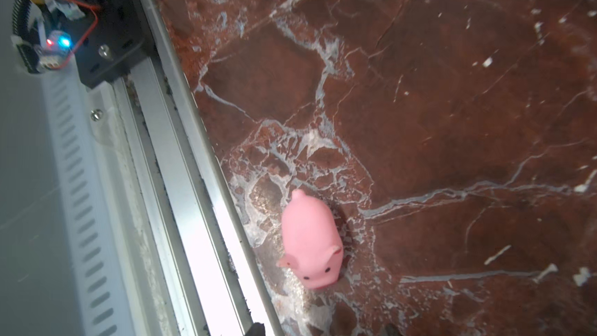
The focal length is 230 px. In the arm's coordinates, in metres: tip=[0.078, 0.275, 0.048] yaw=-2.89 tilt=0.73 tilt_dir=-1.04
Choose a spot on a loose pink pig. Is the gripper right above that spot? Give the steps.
Loose pink pig: pixel (312, 238)
Going straight down, the gripper lands at: (334, 312)
Gap right in the image ~ -0.006 m
Gap up in the image ~ 0.037 m
Image right, in the arm's axes = (cos(yaw), sin(yaw)) = (cos(-2.89), sin(-2.89)) = (-0.969, -0.249)
Image up, in the arm's axes = (-sin(yaw), cos(yaw)) = (0.249, -0.969)
Move = gap right * image right + gap up * image up = -0.006 * (-0.969, -0.249) + 0.037 * (0.249, -0.969) = (0.015, -0.034) m
New position = tip + move = (0.078, 0.275) + (0.015, -0.034) = (0.093, 0.241) m
Distance to move = sqrt(0.015**2 + (-0.034)**2) = 0.037 m
Lined up (within 0.02 m)? 0.037 >= 0.02, so no
